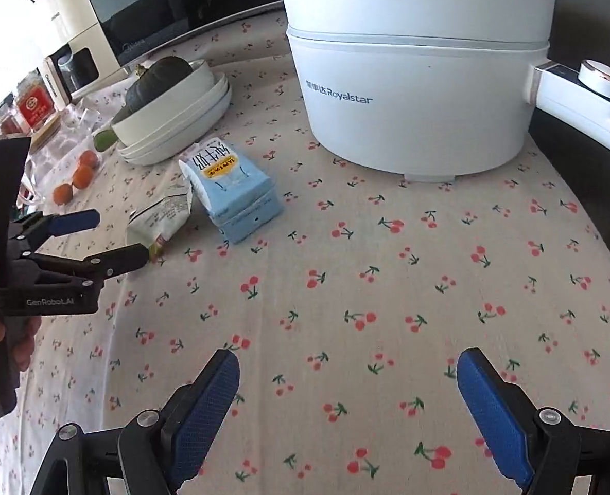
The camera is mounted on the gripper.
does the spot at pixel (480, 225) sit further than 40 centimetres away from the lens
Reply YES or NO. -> NO
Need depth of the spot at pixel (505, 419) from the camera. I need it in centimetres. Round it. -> ~6 centimetres
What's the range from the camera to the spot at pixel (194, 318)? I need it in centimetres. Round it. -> ~20 centimetres
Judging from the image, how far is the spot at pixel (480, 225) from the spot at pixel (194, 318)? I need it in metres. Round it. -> ~0.21 metres
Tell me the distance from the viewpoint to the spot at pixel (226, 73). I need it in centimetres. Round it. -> ~41 centimetres
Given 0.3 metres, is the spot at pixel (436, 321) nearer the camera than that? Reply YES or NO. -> YES
